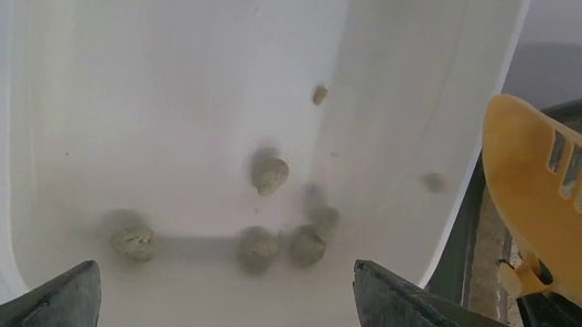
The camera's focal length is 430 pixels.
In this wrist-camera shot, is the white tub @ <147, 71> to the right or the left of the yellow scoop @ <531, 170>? Left
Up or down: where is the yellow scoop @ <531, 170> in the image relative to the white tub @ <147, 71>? Down
